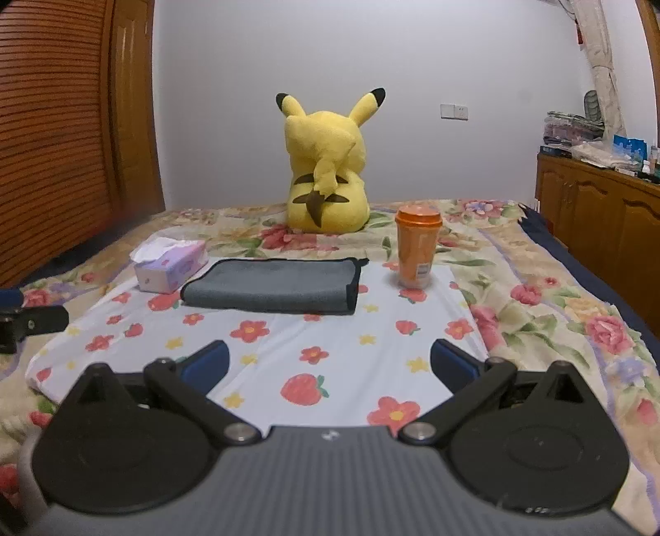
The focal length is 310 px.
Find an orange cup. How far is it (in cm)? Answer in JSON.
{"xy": [418, 222], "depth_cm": 47.1}
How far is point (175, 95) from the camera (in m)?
1.61
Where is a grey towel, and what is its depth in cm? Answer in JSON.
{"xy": [271, 285], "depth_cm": 51.8}
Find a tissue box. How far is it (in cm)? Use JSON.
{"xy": [163, 274], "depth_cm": 50.6}
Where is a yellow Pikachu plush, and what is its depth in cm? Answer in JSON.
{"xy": [324, 142], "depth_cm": 73.6}
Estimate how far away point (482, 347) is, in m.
0.36
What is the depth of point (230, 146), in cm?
175.8
